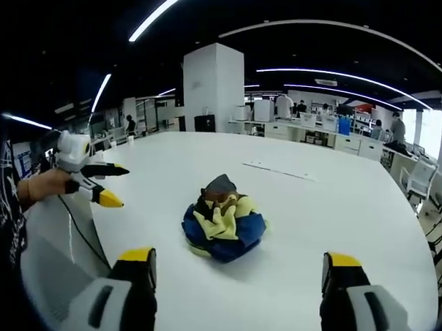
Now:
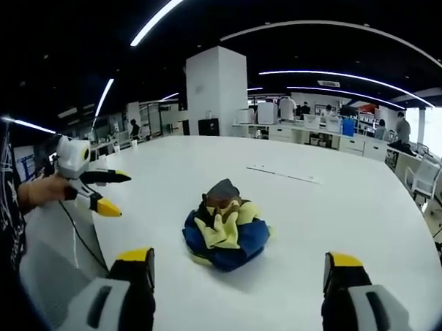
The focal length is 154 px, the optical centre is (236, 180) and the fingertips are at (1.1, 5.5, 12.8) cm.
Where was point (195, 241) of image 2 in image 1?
[194, 233]
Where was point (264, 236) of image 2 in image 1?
[261, 228]
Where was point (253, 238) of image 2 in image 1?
[250, 230]
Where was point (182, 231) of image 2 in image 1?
[181, 225]
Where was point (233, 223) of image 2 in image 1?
[231, 216]
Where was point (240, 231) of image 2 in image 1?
[238, 224]
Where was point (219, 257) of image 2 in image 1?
[218, 248]
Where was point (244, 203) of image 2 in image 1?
[241, 197]
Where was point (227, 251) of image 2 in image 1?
[226, 242]
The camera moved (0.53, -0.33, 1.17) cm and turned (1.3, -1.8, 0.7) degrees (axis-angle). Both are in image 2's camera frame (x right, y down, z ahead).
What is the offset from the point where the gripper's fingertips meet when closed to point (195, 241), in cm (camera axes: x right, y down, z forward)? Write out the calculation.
Same point in image 1: (194, 233)
Lens distortion: small
Without the rotation = (194, 233) rotated by (-1.3, 1.8, -0.7) degrees = (200, 237)
Parallax in x = 200 - 195 = 5 px, too small to triangulate
Depth ≈ 24.1 cm
Right of the camera ≈ -6.9 cm
Down from the camera ≈ 10.4 cm
Offset = (right, down, depth) - fingertips = (-6.9, 10.4, 24.1) - (1.1, 5.5, 12.8) = (-8.0, 4.9, 11.3) cm
Between the fingers? no
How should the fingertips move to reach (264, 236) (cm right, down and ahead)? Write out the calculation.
Same point in image 1: (261, 228)
Lens distortion: small
Without the rotation = (261, 228) rotated by (-1.3, 1.8, -0.7) degrees = (267, 232)
Parallax in y = 232 - 236 = -4 px, too small to triangulate
Depth ≈ 21.0 cm
Right of the camera ≈ 4.1 cm
Down from the camera ≈ 8.1 cm
Offset = (right, down, depth) - fingertips = (4.1, 8.1, 21.0) - (1.1, 5.5, 12.8) = (3.0, 2.6, 8.2) cm
Between the fingers? no
